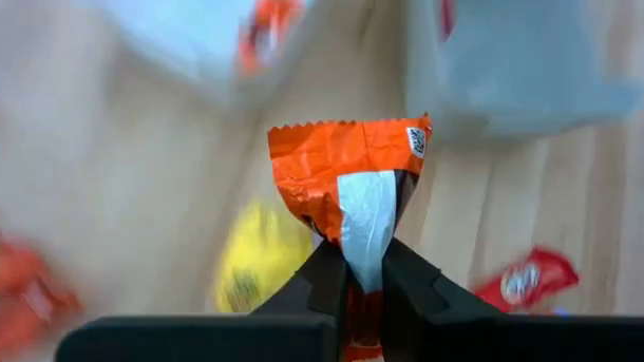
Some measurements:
Give me the depth of the orange candy located at (346, 192). Give it in mm. Digits only.
Answer:
85
Give me the depth of point (507, 124). Give it in mm. Digits only.
Answer:
223
Give me the depth of point (243, 245). Give it in mm. Digits only.
Answer:
228
Give me the depth of point (617, 272). Give it in mm. Digits only.
Answer:
272
